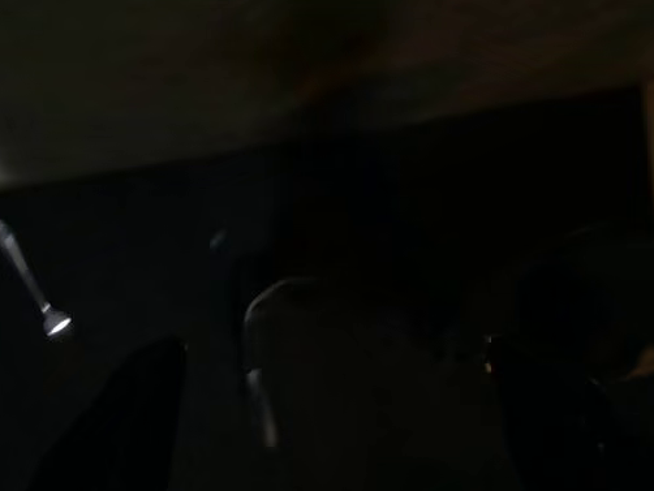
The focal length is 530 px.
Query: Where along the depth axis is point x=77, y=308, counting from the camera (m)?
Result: It's 0.626m away.
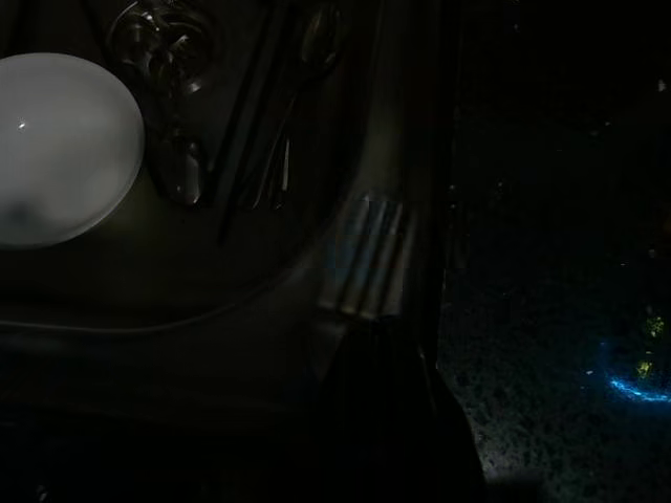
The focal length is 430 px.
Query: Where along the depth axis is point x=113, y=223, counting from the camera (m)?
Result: It's 0.334m away.
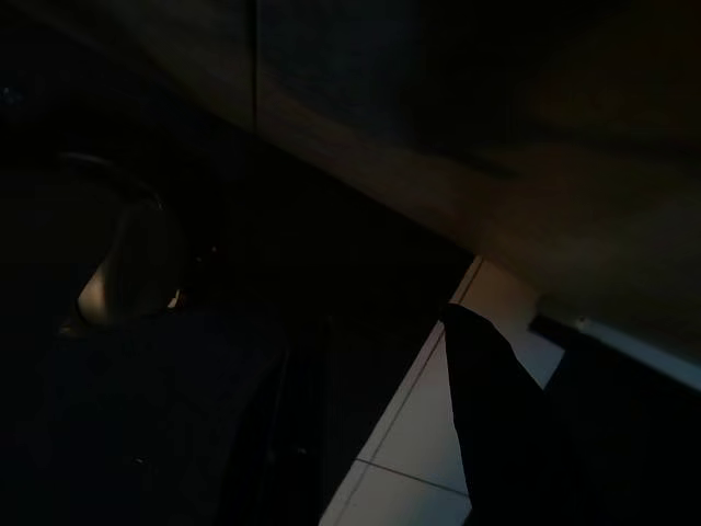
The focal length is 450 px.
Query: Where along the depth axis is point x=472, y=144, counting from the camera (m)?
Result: It's 0.185m away.
